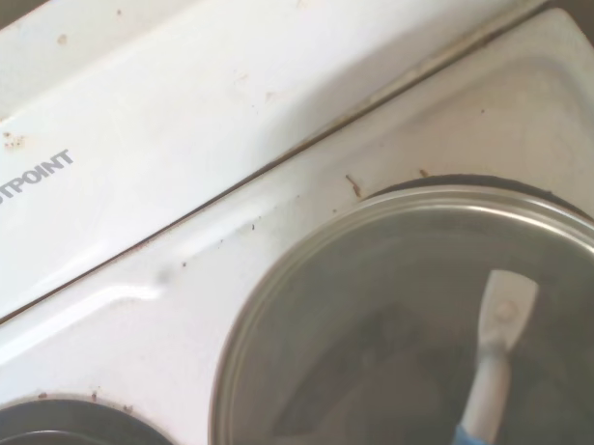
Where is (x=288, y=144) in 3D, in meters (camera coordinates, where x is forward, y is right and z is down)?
(0.292, -0.004, -0.039)

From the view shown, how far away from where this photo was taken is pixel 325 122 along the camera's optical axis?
0.29 metres

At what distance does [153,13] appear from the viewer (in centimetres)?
20.3

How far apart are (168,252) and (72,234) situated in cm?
5.0

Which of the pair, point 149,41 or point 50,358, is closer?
point 149,41

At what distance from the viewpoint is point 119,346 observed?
11.93 inches

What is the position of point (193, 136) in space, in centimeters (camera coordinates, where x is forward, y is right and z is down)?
(25.2, -4.5, -3.7)

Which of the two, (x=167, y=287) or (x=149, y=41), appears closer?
(x=149, y=41)

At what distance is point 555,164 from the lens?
293mm

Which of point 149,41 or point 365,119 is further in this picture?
point 365,119

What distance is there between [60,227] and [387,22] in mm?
170

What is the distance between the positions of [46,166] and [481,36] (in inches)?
8.38

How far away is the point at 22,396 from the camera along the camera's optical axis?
0.999 feet

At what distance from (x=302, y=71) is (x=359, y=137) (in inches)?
2.49

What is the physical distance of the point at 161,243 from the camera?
0.30 metres

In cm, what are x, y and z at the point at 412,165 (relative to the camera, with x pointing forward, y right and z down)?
(30.0, 6.0, -3.0)

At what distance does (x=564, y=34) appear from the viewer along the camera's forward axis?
0.972 ft

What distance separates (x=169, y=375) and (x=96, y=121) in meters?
0.14

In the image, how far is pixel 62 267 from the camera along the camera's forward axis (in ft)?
0.95

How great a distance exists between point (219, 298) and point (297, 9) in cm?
15.1

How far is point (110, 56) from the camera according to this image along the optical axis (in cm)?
20.3
